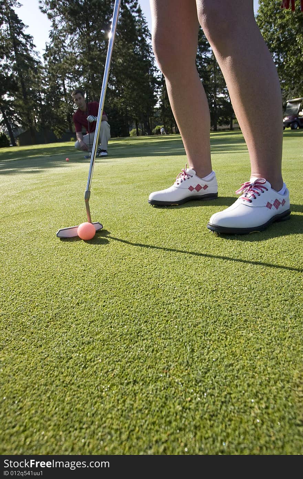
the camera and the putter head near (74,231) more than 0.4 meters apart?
Yep

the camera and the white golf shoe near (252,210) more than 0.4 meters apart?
Yep

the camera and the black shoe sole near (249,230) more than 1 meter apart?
Nope

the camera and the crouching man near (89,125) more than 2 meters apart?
Yep

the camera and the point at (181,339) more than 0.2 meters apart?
Yep

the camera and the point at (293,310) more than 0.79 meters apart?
Nope

